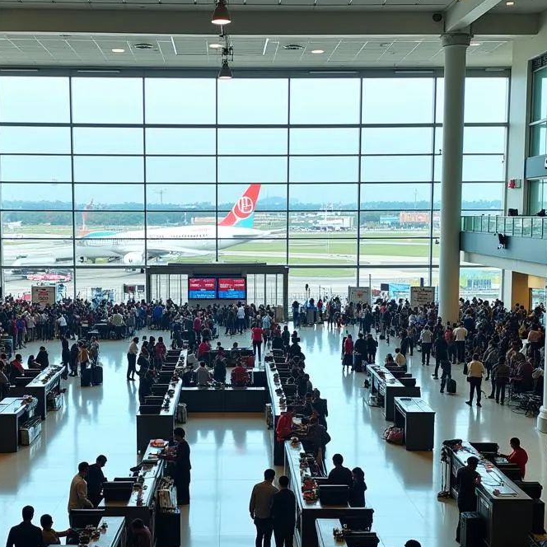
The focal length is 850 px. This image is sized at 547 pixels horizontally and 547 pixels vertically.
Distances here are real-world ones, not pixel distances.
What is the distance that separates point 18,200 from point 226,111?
9755 mm

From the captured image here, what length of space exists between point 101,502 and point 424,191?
28.6 meters

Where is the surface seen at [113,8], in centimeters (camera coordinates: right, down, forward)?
(-499, -822, 2661)

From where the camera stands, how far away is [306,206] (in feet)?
123

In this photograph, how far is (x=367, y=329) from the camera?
29600 millimetres

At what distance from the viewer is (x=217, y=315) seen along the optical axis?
33.9 metres

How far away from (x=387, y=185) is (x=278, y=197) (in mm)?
4710

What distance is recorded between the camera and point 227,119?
36669mm

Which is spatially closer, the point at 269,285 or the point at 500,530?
the point at 500,530

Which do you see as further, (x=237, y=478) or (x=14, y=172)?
(x=14, y=172)

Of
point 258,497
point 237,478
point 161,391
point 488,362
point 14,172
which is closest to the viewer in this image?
point 258,497

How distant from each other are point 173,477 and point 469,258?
19.4 meters

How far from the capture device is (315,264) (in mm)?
37396

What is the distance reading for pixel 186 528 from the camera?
12.1m

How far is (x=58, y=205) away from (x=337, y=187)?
39.9ft

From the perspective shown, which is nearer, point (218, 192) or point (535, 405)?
point (535, 405)

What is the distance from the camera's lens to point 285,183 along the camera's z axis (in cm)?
3735

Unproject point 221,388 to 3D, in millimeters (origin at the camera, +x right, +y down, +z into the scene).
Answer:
(-1242, 2729, 20091)

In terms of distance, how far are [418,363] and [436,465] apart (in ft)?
37.6

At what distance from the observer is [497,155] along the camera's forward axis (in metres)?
37.5

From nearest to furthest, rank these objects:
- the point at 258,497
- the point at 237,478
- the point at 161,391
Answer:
the point at 258,497 < the point at 237,478 < the point at 161,391

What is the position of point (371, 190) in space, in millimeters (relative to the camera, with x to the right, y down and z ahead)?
(4246, -3574, 37473)

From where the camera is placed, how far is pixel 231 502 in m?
13.2
